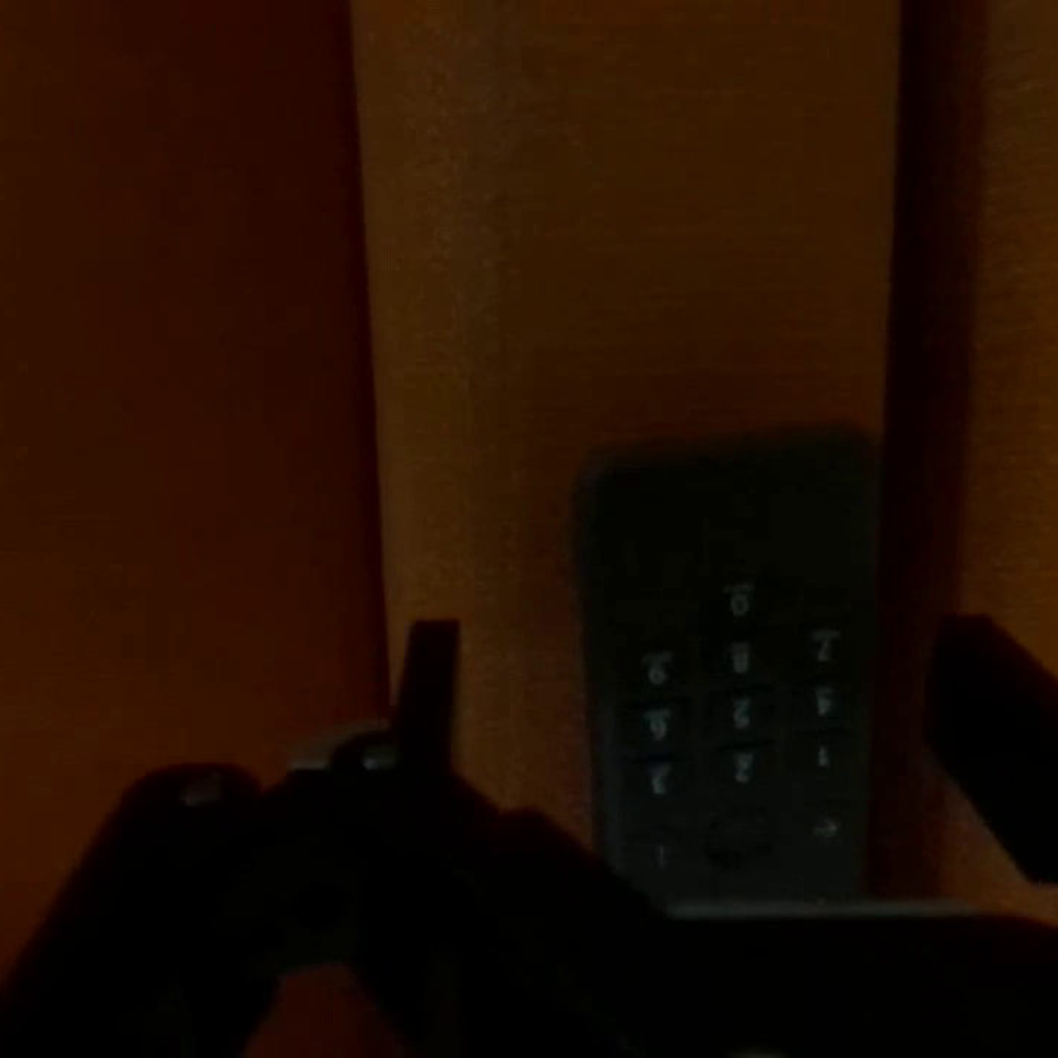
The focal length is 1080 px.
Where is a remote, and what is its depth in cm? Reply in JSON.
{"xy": [729, 526], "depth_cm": 17.0}
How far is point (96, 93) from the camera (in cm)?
33.8
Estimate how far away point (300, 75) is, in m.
0.34
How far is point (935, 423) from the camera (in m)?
0.20
